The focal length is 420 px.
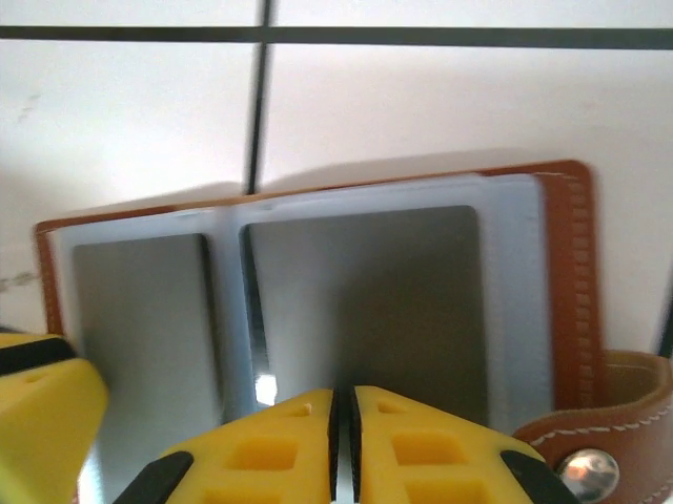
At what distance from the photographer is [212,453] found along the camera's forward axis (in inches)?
2.53

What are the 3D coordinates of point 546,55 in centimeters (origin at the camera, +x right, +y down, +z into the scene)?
(4.4, -4.2, 8.6)

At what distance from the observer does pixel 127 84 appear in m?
0.118

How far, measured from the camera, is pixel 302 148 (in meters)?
0.105

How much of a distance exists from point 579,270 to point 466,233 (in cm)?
2.4

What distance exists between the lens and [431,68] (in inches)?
3.67

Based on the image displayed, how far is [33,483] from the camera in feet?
0.292

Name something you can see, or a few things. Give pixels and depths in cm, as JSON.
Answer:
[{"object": "reddish-brown leather card holder", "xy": [368, 305], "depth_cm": 9.1}, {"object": "snap strap", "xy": [589, 441], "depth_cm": 7.5}]

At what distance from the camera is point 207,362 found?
0.347ft

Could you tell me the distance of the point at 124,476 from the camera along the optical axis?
0.123 meters

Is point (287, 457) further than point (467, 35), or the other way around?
point (467, 35)

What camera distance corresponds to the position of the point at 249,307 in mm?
100

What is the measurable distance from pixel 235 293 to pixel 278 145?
39 millimetres

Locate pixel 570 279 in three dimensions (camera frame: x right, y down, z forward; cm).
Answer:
(4.7, 0.5, 8.3)

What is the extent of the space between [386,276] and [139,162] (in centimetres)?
8.2

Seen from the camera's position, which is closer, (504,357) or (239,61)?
(504,357)

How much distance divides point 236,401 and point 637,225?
0.100 m

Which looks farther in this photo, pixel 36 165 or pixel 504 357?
pixel 36 165
